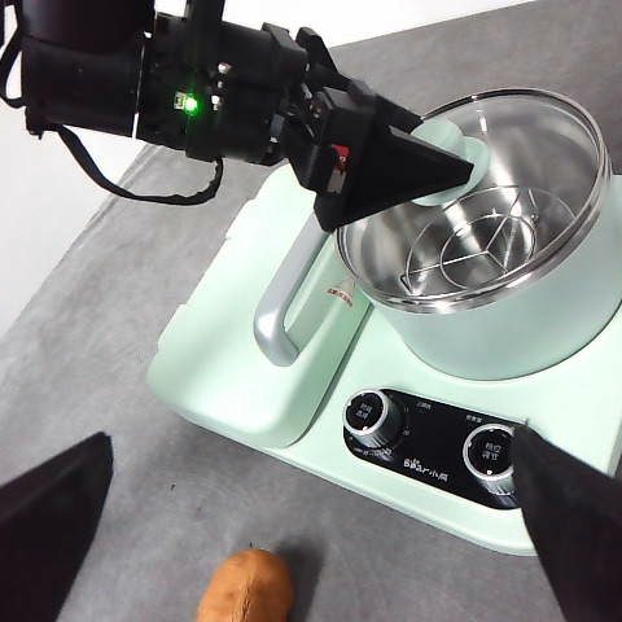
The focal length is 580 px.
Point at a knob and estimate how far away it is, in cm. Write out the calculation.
Pixel: (373, 421)
Endpoints: (351, 397), (393, 439)
Size in the image = √((393 − 351)² + (439 − 397)²) = 59 px
Actual size ≈ 3.8 cm
Depth = focal length × actual size / size in the image = 580 × 3.8 / 59 = 37.4 cm
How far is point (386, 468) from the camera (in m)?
0.36
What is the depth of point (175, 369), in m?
0.47
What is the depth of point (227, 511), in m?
0.48
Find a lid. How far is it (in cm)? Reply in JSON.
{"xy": [449, 252], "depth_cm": 38.1}
